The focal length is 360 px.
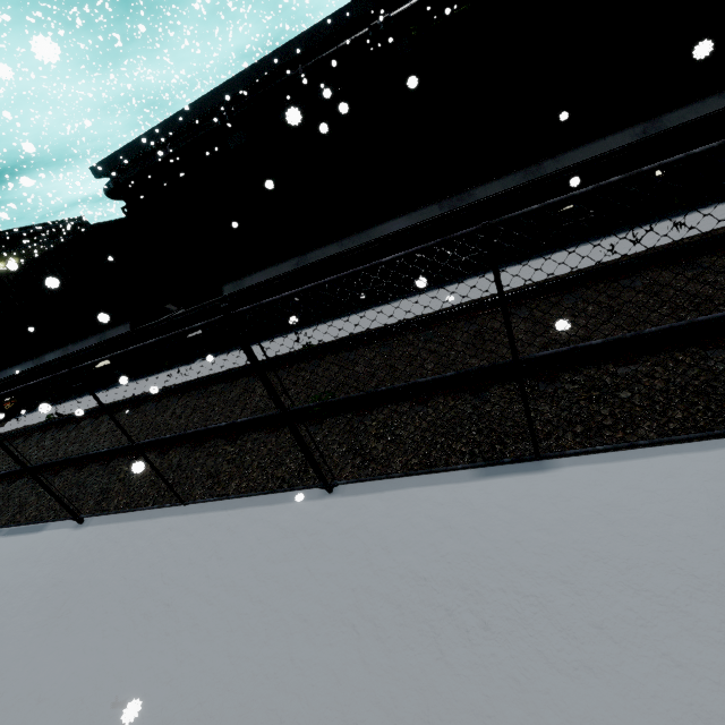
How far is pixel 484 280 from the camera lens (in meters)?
7.23

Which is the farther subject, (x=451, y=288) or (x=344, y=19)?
(x=344, y=19)

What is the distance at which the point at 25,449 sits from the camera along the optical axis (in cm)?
929

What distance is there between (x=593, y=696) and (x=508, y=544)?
0.88 meters

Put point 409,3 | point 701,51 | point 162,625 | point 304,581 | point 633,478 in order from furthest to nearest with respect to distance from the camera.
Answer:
point 409,3 > point 701,51 > point 162,625 > point 304,581 > point 633,478

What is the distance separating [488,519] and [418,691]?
1.24 meters

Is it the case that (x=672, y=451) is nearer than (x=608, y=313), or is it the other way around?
(x=672, y=451)

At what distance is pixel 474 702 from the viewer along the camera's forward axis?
2225mm

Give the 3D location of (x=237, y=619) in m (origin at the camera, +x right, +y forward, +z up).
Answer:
(-1.17, 3.38, -2.39)

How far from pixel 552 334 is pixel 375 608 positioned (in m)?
3.74

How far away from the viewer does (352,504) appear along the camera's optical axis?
144 inches

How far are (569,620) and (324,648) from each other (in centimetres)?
184

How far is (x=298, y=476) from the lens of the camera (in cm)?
426

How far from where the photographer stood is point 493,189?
671cm

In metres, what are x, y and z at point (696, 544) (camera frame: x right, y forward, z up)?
(2.06, 2.24, -1.12)

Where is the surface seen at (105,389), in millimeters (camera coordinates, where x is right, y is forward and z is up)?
(-8245, 11648, -855)

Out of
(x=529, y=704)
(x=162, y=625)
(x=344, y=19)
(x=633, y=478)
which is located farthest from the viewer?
(x=344, y=19)

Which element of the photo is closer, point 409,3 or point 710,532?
point 710,532

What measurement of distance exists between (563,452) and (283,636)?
2854 millimetres

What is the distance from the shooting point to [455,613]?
257 centimetres

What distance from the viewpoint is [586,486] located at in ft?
9.32

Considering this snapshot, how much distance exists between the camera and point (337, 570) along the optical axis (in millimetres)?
3318

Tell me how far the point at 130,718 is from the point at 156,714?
0.62 feet
